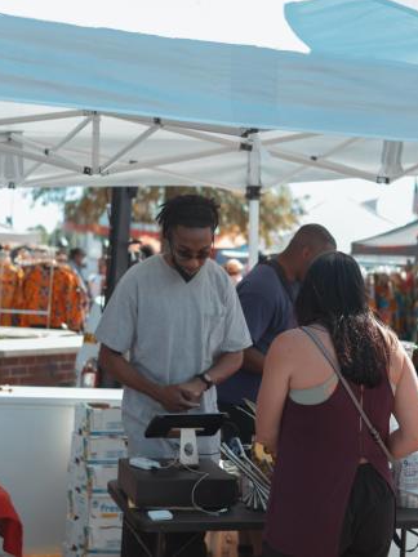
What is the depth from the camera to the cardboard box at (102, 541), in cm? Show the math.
Opposite edges: (87, 539), (121, 539)
Physical size across the line of sight ≈ 18.0 cm
Size in pixels = 121 - 87 = 34 px
Focal length ≈ 1020 px
Distance = focal length · physical size / size in pixels = 1020 · 18.0 / 34 = 540.0 cm
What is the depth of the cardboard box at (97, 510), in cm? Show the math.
Opposite edges: (68, 505), (120, 511)
Physical size across the line of sight ≈ 27.6 cm
Size in pixels = √((120 - 68)² + (511 - 505)²) = 52 px
Distance = focal length · physical size / size in pixels = 1020 · 27.6 / 52 = 541.4 cm
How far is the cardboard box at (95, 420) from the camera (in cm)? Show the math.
Opposite edges: (74, 418), (122, 418)
Physical size across the line of sight ≈ 25.4 cm
Size in pixels = 122 - 74 = 48 px
Distance = focal length · physical size / size in pixels = 1020 · 25.4 / 48 = 539.8 cm
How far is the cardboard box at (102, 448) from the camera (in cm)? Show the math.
Opposite edges: (83, 449), (126, 447)
Physical size across the line of sight ≈ 22.7 cm
Size in pixels = √((126 - 83)² + (449 - 447)²) = 43 px
Distance = focal length · physical size / size in pixels = 1020 · 22.7 / 43 = 538.5 cm
